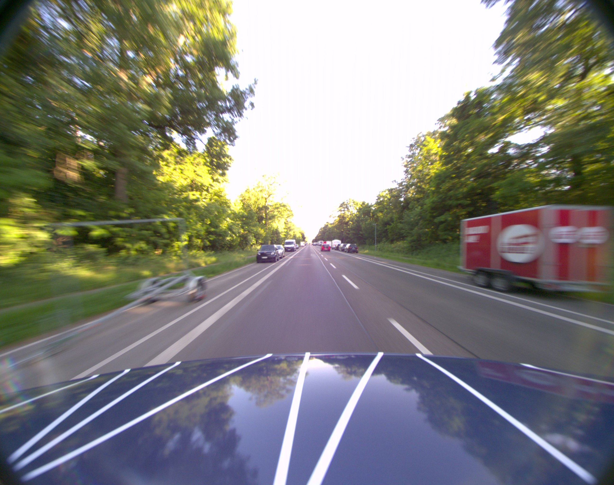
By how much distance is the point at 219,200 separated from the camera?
2988 cm

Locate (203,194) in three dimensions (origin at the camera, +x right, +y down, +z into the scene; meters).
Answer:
(-17.04, -8.20, 35.04)

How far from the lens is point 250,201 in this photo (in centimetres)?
5336

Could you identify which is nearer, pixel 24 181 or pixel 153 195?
pixel 24 181

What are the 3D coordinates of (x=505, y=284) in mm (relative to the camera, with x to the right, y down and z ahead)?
(6058, 1206, 6608)

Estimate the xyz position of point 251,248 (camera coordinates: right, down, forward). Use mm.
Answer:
(-9392, 562, 35788)

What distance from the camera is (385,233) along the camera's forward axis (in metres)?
44.4

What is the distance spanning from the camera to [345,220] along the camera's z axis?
7738 cm

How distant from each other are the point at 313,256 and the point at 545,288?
2024 centimetres

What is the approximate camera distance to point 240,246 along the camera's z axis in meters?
35.0

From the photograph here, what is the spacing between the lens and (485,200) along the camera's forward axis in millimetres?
19966

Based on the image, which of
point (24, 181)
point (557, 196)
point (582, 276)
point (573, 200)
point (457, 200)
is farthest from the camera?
point (457, 200)

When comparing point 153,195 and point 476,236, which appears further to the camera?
point 153,195

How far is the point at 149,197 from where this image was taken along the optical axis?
615 inches

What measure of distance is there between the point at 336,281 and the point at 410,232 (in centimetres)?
1864

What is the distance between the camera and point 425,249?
24.6m

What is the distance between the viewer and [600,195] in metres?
12.8

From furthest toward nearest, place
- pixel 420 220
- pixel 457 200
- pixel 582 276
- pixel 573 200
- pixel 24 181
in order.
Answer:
pixel 420 220 > pixel 457 200 > pixel 573 200 > pixel 24 181 > pixel 582 276

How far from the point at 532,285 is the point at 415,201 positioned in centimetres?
3343

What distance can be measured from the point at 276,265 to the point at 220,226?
1088 centimetres

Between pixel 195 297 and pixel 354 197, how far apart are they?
256 feet

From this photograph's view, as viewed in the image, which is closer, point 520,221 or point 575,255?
point 575,255

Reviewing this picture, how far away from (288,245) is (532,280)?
122 ft
